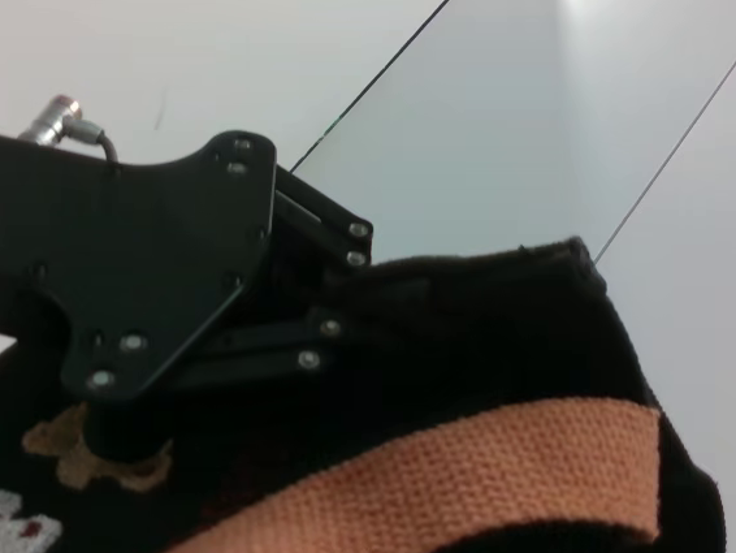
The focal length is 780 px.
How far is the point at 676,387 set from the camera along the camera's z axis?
0.620 m

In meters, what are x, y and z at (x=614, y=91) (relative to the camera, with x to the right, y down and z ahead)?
(0.259, -0.194, 0.823)

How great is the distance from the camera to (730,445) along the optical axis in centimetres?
58.2

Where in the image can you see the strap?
(486,467)

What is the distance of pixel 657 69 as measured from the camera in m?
0.823

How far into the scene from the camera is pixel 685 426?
601mm

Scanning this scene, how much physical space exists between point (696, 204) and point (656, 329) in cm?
13.8

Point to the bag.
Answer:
[512, 331]

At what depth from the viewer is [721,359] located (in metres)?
0.622

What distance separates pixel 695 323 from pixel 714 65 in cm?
31.0

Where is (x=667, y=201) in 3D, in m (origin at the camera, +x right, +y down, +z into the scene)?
(0.277, -0.070, 0.725)

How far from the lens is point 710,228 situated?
693 mm

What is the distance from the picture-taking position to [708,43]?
0.822m

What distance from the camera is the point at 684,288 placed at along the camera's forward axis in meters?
0.669

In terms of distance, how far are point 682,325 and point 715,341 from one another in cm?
2.9
